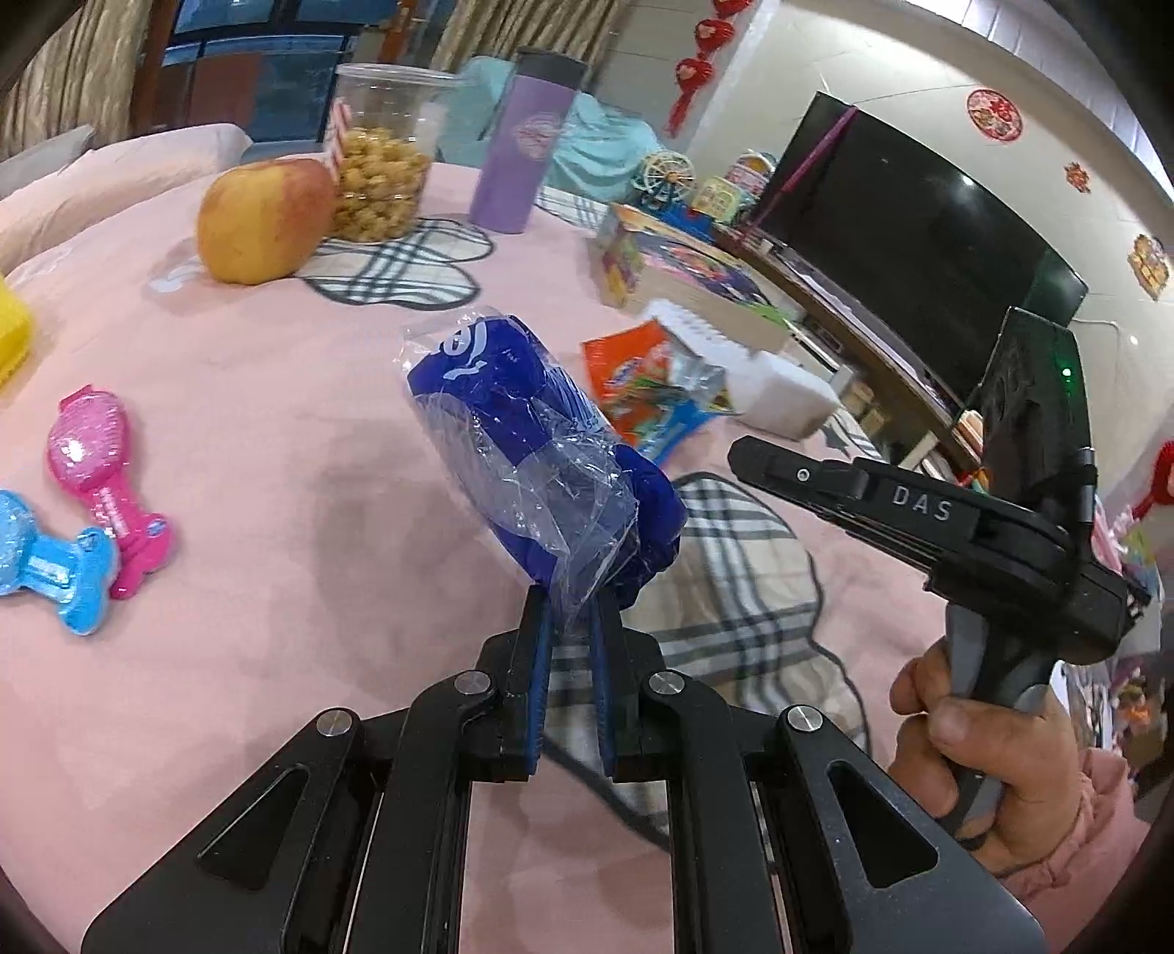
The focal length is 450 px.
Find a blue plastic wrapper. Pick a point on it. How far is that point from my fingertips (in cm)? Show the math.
Where the fingertips would meet: pixel (564, 601), depth ≈ 13.1 cm
Blue plastic wrapper: pixel (588, 514), depth ≈ 10.7 cm
Ahead = object depth - fingertip depth = 10.7 - 13.1 = -2.4 cm
Right of the fingertips ≈ 0.6 cm
Down from the fingertips ≈ -2.7 cm
Distance = √(ahead² + right² + down²) = √((-2.4)² + 0.6² + (-2.7)²) = 3.7 cm
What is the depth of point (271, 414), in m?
0.161
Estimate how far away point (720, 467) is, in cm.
25.4
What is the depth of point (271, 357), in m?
0.180
